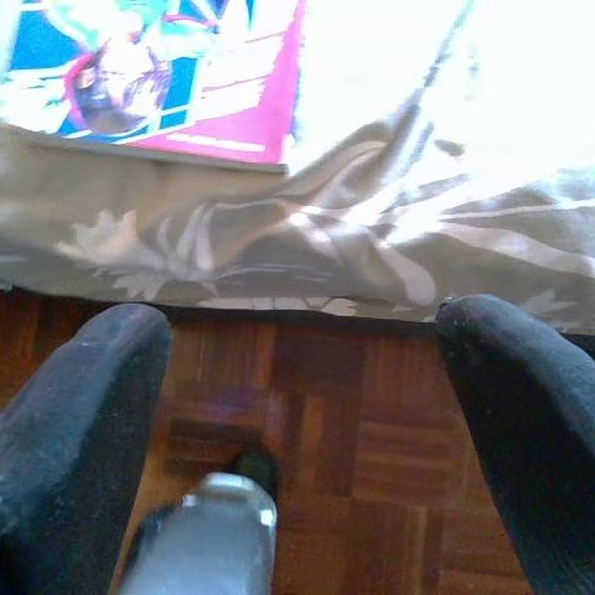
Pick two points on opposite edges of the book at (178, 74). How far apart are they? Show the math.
True size ≈ 16.9 cm
Opposite edges: (9, 59), (296, 86)
Size in the image = sqrt((296 - 9)^2 + (86 - 59)^2) = 288 px
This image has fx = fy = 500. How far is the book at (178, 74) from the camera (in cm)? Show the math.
Depth = focal length * true size / size in the image = 500 * 16.9 / 288 = 29.3 cm
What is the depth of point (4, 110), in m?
0.30
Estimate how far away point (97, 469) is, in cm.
6.6
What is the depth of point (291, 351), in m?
0.72
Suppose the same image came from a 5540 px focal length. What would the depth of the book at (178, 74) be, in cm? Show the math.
Depth = focal length * true size / size in the image = 5540 * 16.9 / 288 = 325.1 cm
